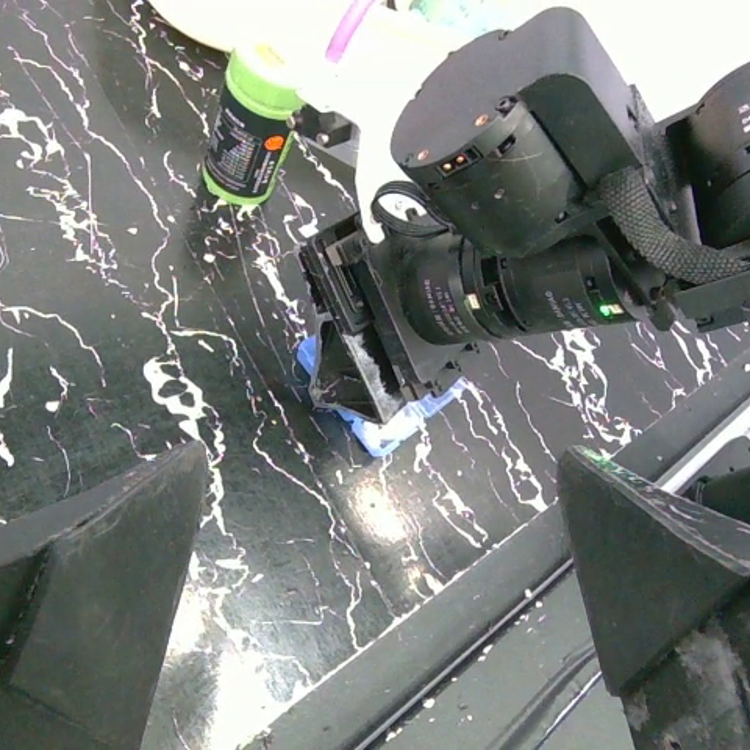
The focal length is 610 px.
Is it a move to the right to line the TCP up with the green pill bottle @ (252, 133)? (Y/N)
N
What is the forward (approach-axis) distance from the jaw tips to the green pill bottle @ (252, 133)? [centimetres]
26.9
